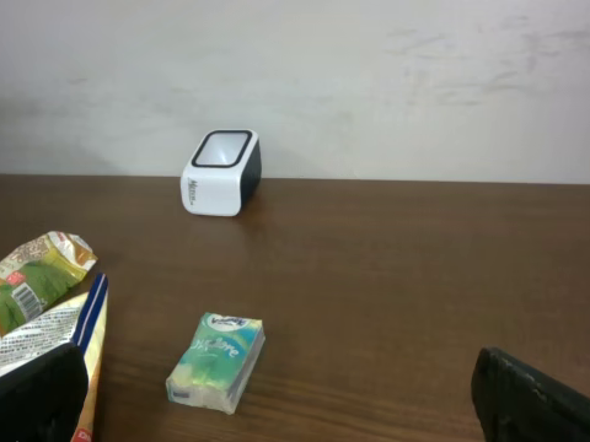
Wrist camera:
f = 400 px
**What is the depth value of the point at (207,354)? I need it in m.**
0.290 meters

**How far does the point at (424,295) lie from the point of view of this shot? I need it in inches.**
15.0 inches

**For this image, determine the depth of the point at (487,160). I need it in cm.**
57.5 centimeters

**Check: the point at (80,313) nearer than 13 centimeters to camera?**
no

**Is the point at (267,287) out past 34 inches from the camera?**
no

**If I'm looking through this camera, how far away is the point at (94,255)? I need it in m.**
0.457 meters

